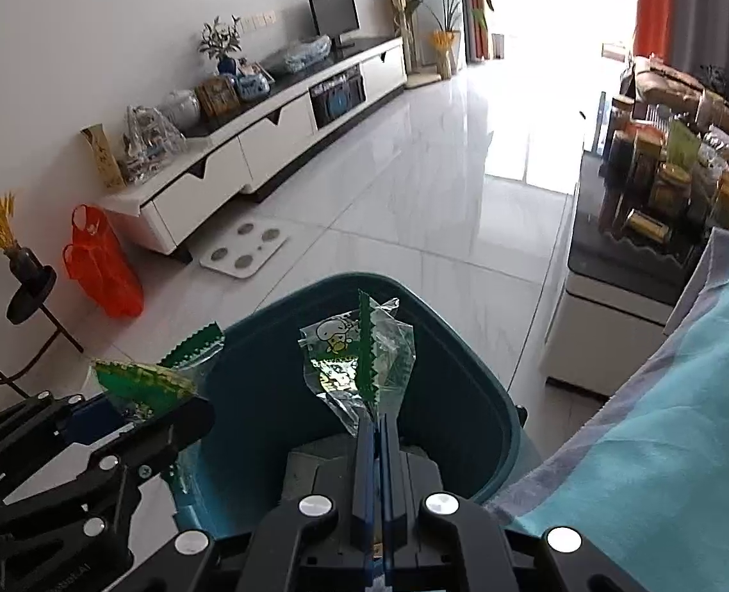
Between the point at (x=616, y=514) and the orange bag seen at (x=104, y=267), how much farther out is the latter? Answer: 1.05 m.
